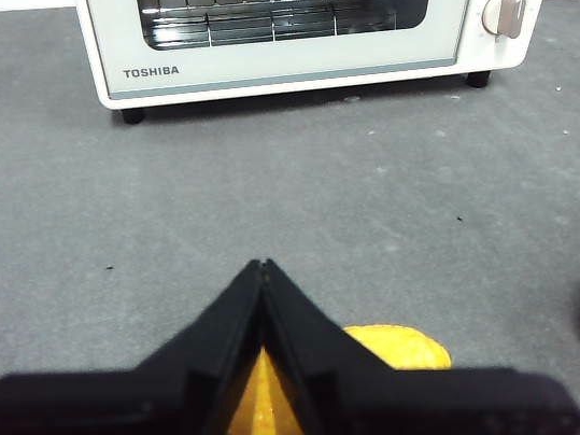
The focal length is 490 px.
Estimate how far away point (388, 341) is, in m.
0.17
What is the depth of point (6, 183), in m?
0.36
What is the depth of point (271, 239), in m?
0.31
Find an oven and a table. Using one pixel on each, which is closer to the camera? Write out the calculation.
Oven: at (284, 69), depth ≈ 40.0 cm
Table: at (394, 188), depth ≈ 34.3 cm
Depths: 34.3 < 40.0
Closer: table
